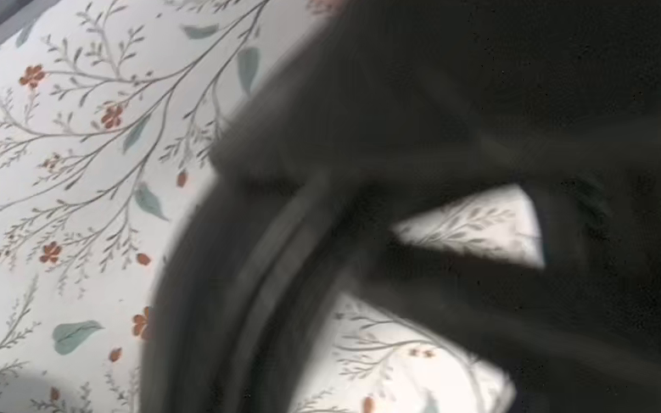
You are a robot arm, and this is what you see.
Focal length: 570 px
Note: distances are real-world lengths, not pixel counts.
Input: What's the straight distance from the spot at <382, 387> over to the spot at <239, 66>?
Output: My estimate is 20.0 cm.
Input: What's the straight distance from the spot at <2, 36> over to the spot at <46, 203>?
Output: My estimate is 14.0 cm.
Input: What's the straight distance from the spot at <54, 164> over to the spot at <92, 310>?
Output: My estimate is 10.1 cm.
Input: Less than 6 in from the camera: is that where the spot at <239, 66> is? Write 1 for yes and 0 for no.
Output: 0
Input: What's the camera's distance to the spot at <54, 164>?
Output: Its depth is about 35.7 cm.
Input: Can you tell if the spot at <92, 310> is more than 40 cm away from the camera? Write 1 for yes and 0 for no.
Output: 0
